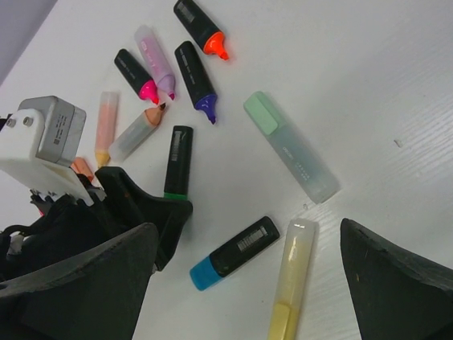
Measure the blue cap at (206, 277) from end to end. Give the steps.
Actual span: about 2.5 cm
Endpoints: (197, 264), (211, 285)
Span in pixels = sqrt((211 - 197)^2 + (285 - 264)^2) = 25 px
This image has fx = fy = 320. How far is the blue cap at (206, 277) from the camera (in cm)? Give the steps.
Distance from the camera = focal length * actual span / span in pixels = 320 * 2.5 / 25 = 32.0 cm
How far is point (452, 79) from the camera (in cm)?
22.9
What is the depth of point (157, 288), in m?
0.37
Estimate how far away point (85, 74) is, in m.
0.44
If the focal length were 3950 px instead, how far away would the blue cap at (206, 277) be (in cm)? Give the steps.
Distance from the camera = focal length * actual span / span in pixels = 3950 * 2.5 / 25 = 395.0 cm
